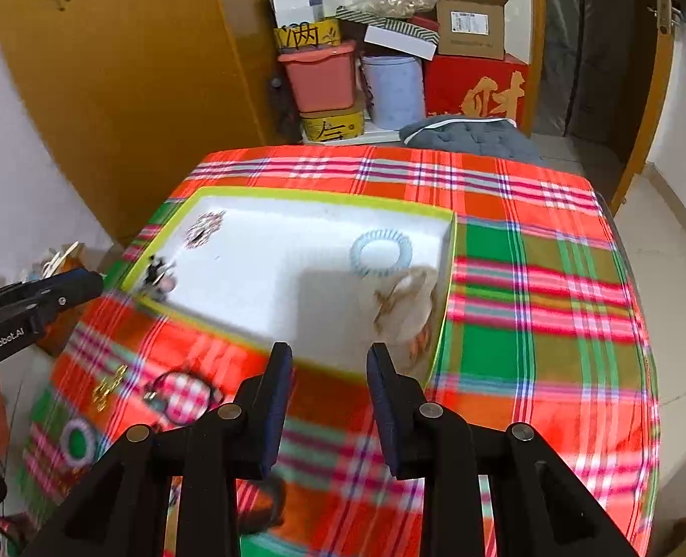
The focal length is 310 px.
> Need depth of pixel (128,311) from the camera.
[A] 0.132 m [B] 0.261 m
[B] 0.261 m
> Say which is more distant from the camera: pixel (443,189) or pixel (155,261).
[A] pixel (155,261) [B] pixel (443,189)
[B] pixel (443,189)
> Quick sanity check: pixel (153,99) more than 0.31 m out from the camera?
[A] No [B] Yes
[B] Yes
